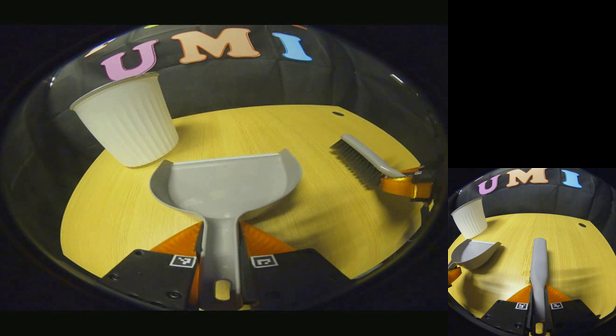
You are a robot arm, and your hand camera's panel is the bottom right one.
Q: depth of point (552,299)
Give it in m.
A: 0.083 metres
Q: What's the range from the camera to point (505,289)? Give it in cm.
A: 16.8 centimetres
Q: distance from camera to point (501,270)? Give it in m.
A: 0.206 metres
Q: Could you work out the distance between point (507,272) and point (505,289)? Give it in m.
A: 0.056 metres
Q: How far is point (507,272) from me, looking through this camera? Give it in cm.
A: 20.2 centimetres
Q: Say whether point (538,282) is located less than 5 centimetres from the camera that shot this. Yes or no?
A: No
